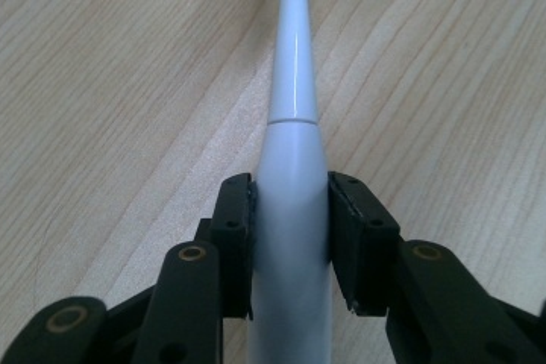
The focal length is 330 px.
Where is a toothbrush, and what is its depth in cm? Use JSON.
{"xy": [288, 326], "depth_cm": 8.4}
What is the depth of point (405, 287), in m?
0.065
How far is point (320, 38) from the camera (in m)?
0.119
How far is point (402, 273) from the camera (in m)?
0.068
